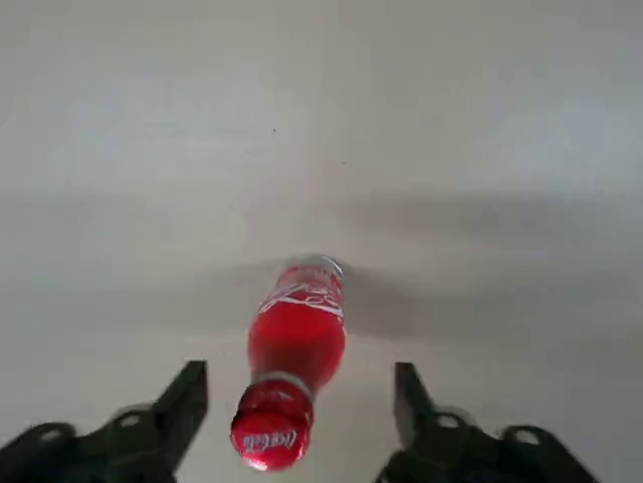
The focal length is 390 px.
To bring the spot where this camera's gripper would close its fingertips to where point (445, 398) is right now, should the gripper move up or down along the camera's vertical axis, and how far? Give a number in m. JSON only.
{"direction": "down", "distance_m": 0.078}

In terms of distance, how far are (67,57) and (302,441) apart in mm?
321

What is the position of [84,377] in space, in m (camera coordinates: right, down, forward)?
(-0.211, 0.116, 0.342)

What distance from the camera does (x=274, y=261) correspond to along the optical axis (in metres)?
0.313

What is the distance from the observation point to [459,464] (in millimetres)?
86

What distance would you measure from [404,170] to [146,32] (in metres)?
0.217

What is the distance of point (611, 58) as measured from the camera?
0.898 feet

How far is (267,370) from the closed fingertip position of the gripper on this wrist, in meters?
0.015

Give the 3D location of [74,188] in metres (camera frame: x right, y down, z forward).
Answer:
(-0.199, -0.047, 0.310)

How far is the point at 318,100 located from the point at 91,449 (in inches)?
10.04

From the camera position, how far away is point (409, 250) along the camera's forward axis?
1.005ft

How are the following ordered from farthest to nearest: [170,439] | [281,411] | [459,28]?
1. [459,28]
2. [281,411]
3. [170,439]

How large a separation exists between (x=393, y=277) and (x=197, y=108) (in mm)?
199

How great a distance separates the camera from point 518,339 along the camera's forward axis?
1.037ft

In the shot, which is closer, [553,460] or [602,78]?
[553,460]

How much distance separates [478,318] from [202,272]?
0.227 m

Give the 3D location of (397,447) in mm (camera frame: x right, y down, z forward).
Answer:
(65, 175, 339)

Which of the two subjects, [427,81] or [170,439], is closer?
[170,439]

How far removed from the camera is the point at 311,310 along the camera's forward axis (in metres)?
0.199

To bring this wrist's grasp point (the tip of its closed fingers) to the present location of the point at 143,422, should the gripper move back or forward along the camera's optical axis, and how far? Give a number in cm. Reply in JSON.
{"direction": "back", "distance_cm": 5.5}

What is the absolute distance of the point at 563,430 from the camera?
33.0cm

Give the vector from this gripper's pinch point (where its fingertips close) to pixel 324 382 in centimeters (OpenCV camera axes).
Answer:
(0.9, 1.2, 2.2)

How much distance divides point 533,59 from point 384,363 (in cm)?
25.7

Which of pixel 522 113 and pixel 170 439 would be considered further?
pixel 522 113

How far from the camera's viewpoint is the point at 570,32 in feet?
0.892

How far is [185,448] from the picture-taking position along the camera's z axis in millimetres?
122

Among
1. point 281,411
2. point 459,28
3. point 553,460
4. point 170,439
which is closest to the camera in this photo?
point 553,460
